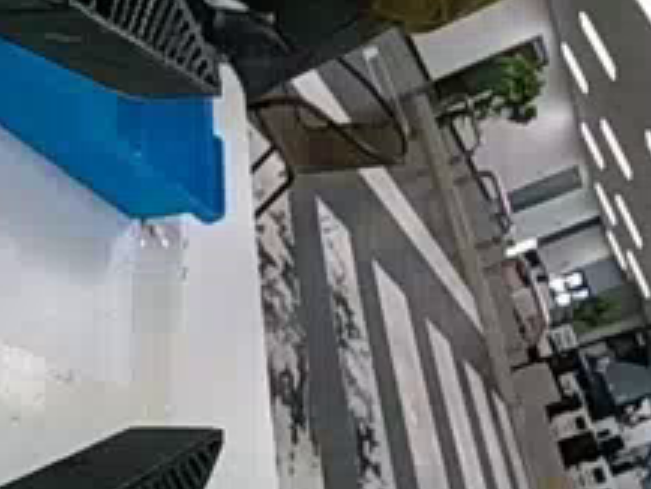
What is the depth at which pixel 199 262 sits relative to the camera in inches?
27.61

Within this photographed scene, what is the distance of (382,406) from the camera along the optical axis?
10.749 ft

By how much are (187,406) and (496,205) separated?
7.77 metres

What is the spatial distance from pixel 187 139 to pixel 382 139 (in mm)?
1688

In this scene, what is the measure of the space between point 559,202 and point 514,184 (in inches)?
24.36

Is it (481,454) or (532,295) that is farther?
(532,295)

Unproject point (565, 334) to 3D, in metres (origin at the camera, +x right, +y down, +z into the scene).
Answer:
(3.097, 1.169, 8.023)

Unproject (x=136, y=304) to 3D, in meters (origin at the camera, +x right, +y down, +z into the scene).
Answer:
(-0.154, 0.051, 0.583)

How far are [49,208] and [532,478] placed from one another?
22.302 ft

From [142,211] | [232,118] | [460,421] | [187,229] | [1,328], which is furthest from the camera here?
[460,421]

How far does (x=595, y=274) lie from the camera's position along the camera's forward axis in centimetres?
790.6

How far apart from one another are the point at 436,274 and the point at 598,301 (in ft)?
10.73

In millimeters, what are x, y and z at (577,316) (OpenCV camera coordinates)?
(3244, 933, 7980)

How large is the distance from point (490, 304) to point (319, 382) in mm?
4877

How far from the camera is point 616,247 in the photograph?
7.84 meters

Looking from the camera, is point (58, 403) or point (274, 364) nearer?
point (58, 403)

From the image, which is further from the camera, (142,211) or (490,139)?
(490,139)

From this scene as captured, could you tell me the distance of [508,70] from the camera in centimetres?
772.8

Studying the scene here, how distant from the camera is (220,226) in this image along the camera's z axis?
2.533ft

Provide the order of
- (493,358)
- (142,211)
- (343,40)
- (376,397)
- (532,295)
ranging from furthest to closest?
(532,295)
(493,358)
(376,397)
(343,40)
(142,211)

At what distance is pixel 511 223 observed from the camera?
8.03 metres

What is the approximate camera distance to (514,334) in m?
7.49

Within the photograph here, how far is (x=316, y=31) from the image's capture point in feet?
5.41
